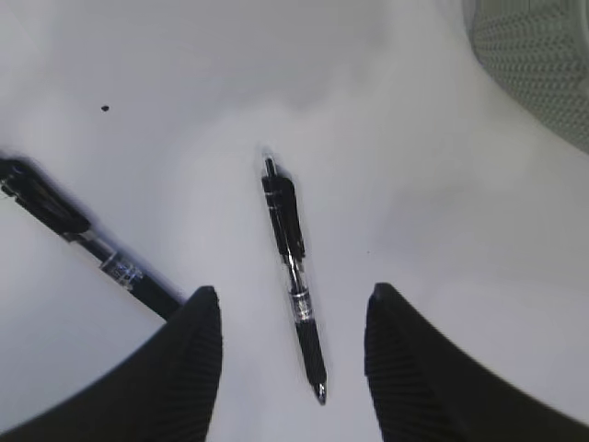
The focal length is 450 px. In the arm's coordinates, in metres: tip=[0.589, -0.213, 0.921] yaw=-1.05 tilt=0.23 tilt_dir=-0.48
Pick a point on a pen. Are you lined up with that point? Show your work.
Pen: at (279, 188)
Spot straight below the gripper: (241, 181)
Error right in the picture ≈ 0.019 m
Error up in the picture ≈ -0.002 m
Picture right, in the arm's axes = (cos(yaw), sin(yaw)) = (cos(-1.05), sin(-1.05)) = (0.498, -0.867)
Picture up, in the arm's axes = (-sin(yaw), cos(yaw)) = (0.867, 0.498)
Move = error right × picture right + error up × picture up = 0.019 × (0.498, -0.867) + (-0.002) × (0.867, 0.498) = (0.008, -0.017) m
Target = tip + move = (0.589, -0.213) + (0.008, -0.017) = (0.597, -0.230) m
Length of the move = √(0.008² + (-0.017)²) = 0.019 m
Lined up (within 0.02 m)? 0.019 < 0.02, so yes
